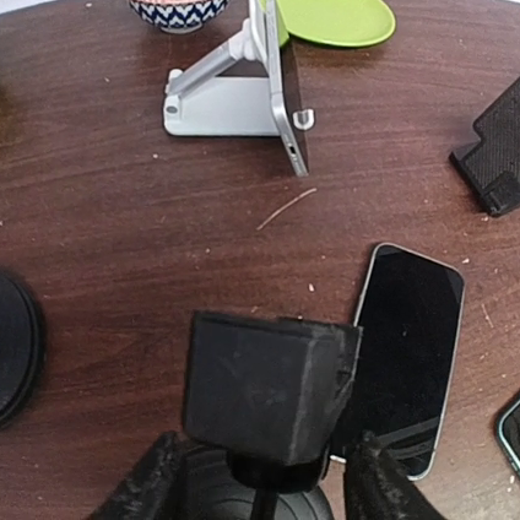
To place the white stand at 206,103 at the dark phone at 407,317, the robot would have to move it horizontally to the right in the image.
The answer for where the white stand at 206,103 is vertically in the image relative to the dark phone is up.
